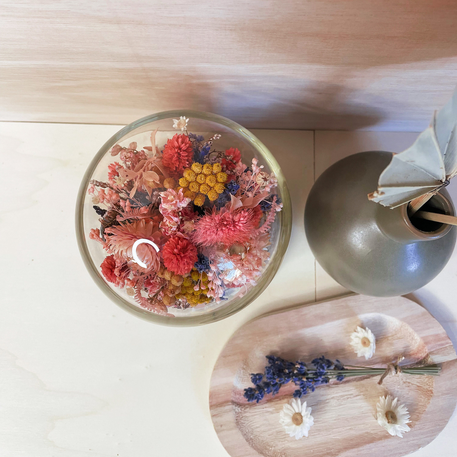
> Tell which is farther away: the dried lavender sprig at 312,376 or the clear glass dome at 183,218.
dried lavender sprig
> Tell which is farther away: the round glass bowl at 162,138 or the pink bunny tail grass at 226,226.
round glass bowl
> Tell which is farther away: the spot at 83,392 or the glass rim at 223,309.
spot at 83,392
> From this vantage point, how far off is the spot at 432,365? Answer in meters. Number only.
0.309
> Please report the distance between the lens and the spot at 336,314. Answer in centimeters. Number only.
31.1
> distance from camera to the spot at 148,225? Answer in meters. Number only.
0.224
